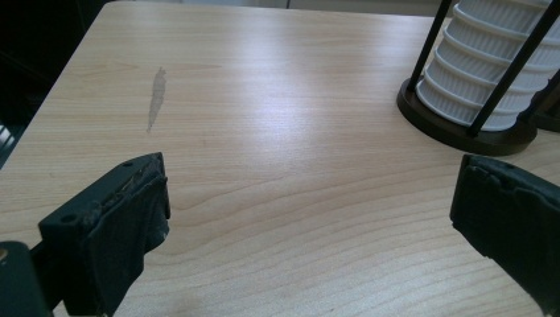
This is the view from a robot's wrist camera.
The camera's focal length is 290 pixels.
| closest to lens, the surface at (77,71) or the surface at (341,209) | surface at (341,209) |
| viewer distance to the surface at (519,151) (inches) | 8.4 |
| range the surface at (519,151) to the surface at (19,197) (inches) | 12.5 |
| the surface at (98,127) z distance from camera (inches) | 7.2 |
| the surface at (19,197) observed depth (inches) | 5.4 |
